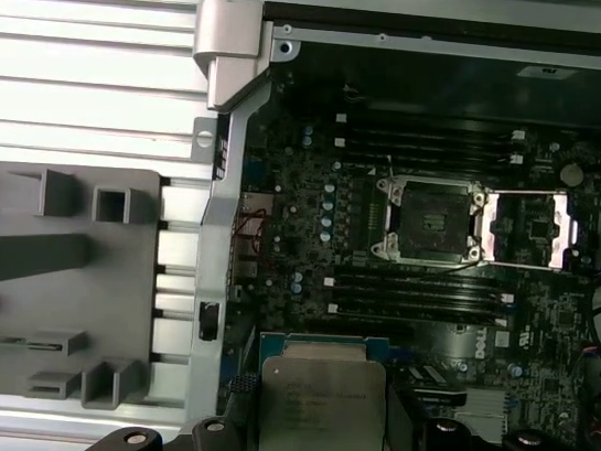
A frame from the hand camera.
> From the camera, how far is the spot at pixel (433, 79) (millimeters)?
281 mm, roughly.
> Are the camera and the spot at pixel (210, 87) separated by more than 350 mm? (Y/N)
N
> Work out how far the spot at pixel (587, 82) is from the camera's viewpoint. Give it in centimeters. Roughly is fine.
Roughly 26 cm.
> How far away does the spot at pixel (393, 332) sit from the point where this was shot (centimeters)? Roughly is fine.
I'd say 37 cm.
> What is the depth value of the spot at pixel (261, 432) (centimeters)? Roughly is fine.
The depth is 15 cm.
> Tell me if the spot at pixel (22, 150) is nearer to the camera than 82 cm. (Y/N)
Y
